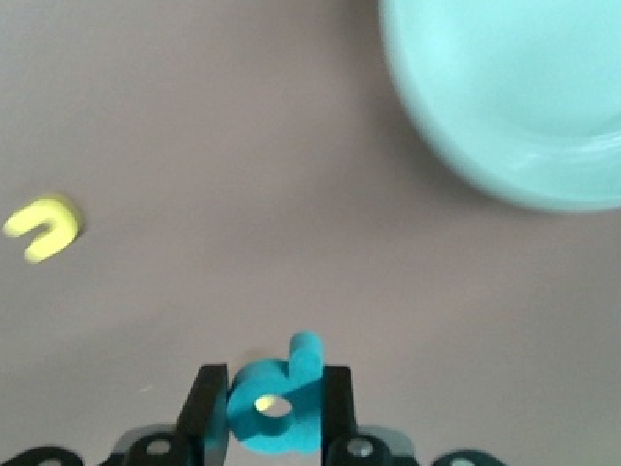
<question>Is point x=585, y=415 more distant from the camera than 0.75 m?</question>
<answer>No</answer>
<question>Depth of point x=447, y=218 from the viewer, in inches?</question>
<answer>The depth is 11.4 in.</answer>
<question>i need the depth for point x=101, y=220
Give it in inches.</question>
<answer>Maybe 10.6 in.</answer>
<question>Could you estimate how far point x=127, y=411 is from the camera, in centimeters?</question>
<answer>Around 31.7 cm.</answer>
